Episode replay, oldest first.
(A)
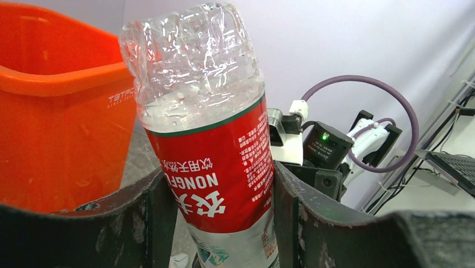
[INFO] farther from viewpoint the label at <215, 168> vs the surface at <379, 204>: surface at <379, 204>
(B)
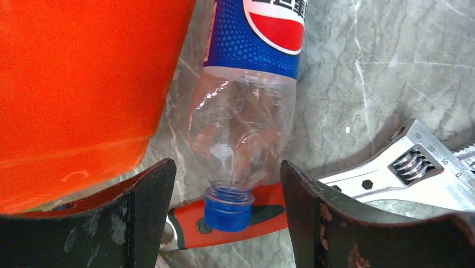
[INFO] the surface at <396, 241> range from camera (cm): 4.7
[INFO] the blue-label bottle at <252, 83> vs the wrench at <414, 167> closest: blue-label bottle
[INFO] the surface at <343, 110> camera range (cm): 16.5
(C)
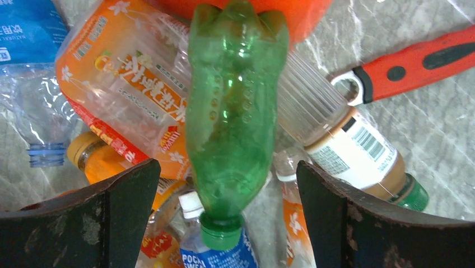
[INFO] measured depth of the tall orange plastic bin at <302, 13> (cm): 15.9
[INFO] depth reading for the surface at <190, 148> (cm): 15.2
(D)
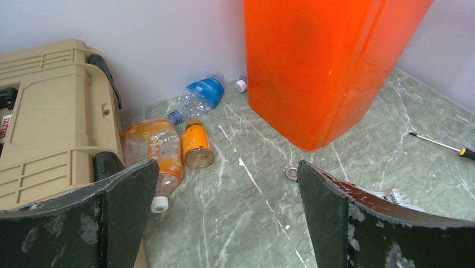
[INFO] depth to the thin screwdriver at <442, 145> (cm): 54.7
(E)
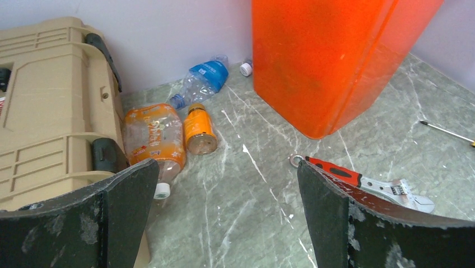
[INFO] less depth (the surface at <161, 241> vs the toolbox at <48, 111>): toolbox at <48, 111>
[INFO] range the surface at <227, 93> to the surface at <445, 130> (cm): 50.5
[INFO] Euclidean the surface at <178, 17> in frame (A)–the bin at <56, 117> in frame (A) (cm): 30.0
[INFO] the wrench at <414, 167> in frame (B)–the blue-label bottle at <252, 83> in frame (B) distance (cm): 11.1
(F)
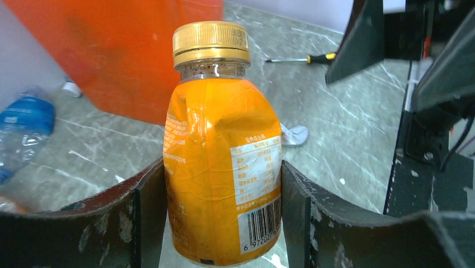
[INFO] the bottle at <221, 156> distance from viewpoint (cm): 10.7
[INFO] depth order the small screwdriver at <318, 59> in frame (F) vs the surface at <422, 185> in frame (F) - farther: small screwdriver at <318, 59> in frame (F)
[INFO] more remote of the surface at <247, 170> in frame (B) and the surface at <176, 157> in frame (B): surface at <176, 157> in frame (B)
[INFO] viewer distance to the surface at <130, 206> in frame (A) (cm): 7.6
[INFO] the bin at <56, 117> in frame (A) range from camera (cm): 30.2
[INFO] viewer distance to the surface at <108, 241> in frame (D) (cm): 9.2
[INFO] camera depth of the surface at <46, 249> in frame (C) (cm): 6.2
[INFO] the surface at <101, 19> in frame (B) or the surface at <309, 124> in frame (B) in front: surface at <101, 19> in frame (B)
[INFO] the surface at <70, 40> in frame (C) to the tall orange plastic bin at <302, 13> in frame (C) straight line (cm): 17.5
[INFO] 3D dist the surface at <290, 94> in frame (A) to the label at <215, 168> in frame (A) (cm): 68.9
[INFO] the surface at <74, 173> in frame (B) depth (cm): 14.3
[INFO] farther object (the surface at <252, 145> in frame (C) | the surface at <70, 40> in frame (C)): surface at <70, 40> in frame (C)
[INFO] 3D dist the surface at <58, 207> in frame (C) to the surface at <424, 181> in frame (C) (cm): 26.8
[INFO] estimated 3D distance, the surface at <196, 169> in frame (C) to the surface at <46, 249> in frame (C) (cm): 9.1
